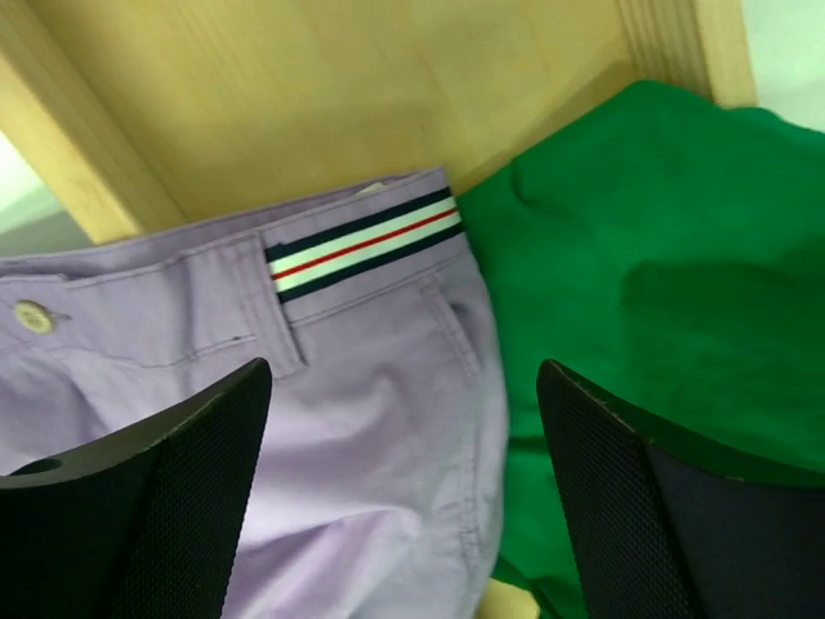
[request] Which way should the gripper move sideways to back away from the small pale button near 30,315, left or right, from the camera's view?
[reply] Right.
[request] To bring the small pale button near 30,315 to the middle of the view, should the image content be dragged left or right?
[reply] Right.
